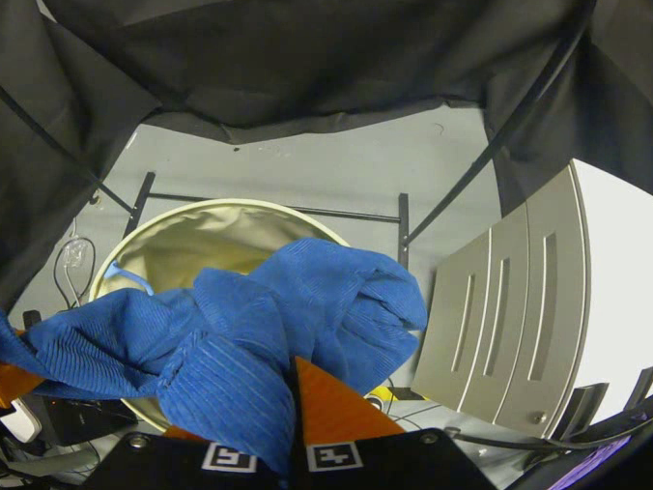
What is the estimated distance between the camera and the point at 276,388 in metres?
0.105

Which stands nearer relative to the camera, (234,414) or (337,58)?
(234,414)

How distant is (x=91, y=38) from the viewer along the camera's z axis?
493 mm

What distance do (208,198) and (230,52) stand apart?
0.479 metres

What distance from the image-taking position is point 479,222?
2.852 feet

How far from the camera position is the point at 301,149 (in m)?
0.903

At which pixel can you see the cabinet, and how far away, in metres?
(531, 302), 0.330 metres

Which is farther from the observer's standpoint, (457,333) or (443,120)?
(443,120)

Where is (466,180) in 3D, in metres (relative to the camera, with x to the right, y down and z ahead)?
(0.237, -0.116, 0.471)

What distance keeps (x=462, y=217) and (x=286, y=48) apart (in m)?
0.730

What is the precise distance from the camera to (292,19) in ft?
1.823

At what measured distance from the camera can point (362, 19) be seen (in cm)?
57.1

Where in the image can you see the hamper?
[165, 241]

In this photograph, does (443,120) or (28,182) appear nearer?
(28,182)

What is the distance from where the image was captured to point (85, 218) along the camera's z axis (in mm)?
799

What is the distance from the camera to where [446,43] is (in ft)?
2.162

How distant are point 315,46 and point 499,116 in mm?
725

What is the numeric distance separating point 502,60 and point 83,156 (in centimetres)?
143.9

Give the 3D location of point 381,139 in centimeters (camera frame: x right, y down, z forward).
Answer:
(18.4, -37.7, 93.1)
